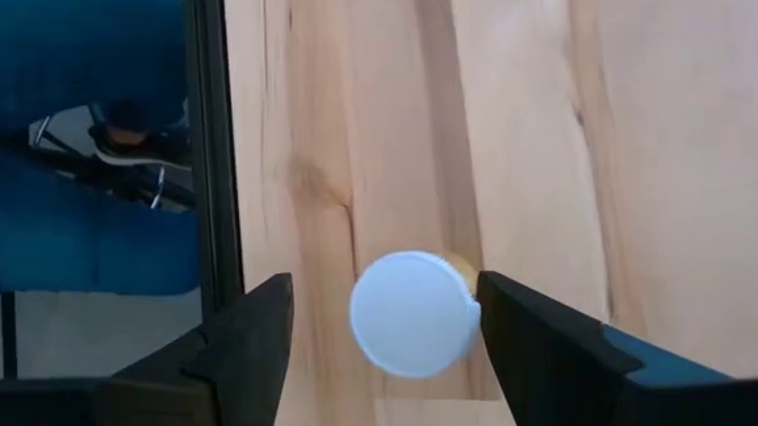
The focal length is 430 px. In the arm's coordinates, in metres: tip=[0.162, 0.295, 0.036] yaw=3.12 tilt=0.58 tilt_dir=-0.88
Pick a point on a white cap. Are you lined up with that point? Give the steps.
White cap: at (414, 309)
Spot straight below the gripper: (392, 288)
Gap right in the image ≈ 0.010 m
Gap up in the image ≈ -0.002 m
Image right, in the arm's axes = (cos(yaw), sin(yaw)) = (cos(3.12), sin(3.12)) = (-1.000, 0.022)
Image up, in the arm's axes = (-sin(yaw), cos(yaw)) = (-0.022, -1.000)
Move = gap right · image right + gap up · image up = 0.010 · (-1.000, 0.022) + (-0.002) · (-0.022, -1.000) = (-0.010, 0.002) m
Goal = tip + move = (0.162, 0.295) + (-0.010, 0.002) = (0.152, 0.297) m
Length of the move = √((-0.010)² + 0.002²) = 0.010 m
Lined up (within 0.02 m)? 0.010 < 0.02, so yes
